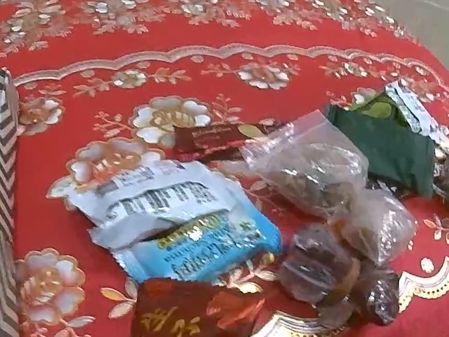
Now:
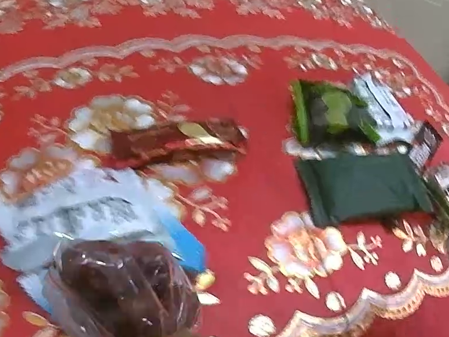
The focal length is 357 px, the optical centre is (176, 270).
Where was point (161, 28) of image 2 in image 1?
[206, 36]
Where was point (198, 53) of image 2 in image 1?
[243, 60]
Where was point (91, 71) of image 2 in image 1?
[147, 74]
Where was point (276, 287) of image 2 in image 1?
hidden
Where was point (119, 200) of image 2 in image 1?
[197, 184]
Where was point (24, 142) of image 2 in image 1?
[90, 136]
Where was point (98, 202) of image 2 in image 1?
[180, 186]
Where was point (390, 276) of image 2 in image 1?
[424, 261]
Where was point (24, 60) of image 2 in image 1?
[80, 62]
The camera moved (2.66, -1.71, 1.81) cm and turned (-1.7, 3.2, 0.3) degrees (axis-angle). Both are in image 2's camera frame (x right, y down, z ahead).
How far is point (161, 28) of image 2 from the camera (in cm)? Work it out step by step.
In image 1: (206, 36)
Lens distortion: too large to triangulate
Depth ≈ 28.0 cm
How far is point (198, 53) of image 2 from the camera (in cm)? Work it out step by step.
In image 1: (243, 60)
Lens distortion: too large to triangulate
Depth ≈ 26.6 cm
